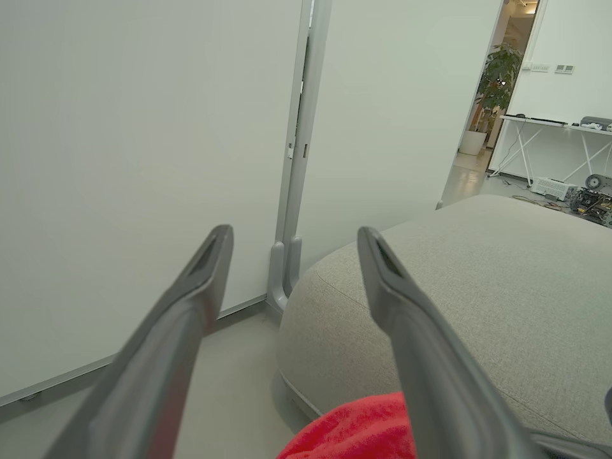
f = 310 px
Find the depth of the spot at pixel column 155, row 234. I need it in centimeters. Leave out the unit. 57.8
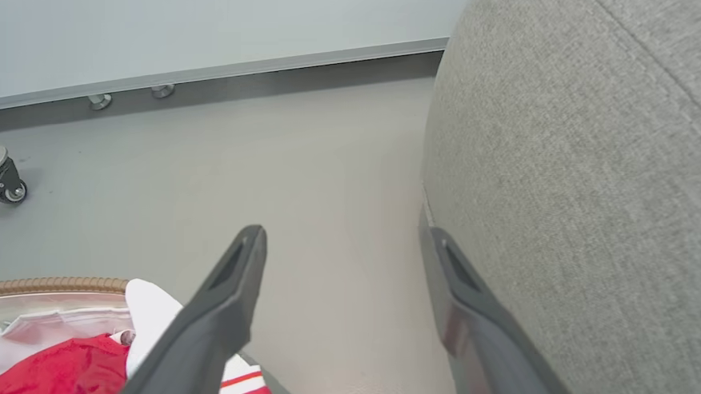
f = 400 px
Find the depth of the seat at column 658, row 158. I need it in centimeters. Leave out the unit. 13.2
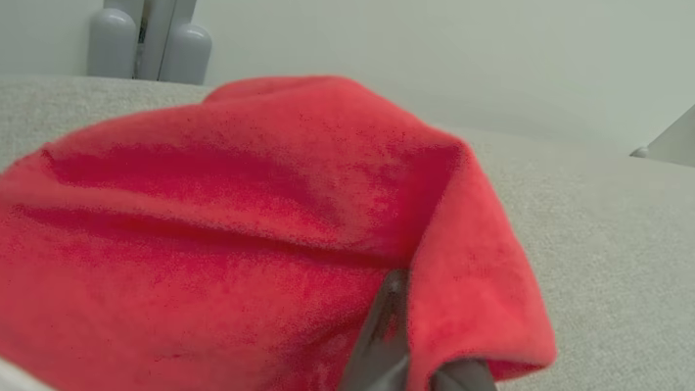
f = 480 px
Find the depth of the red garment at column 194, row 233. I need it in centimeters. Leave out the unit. 11.5
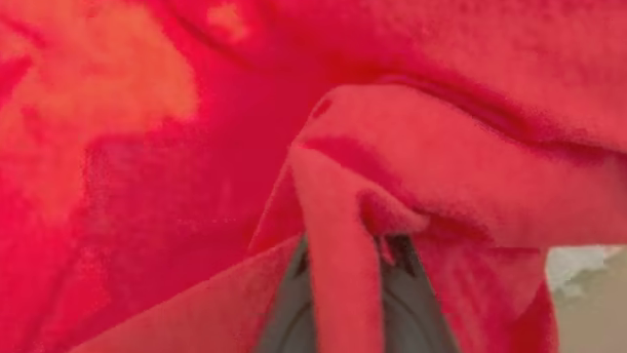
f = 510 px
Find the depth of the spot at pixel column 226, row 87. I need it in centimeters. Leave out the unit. 15.1
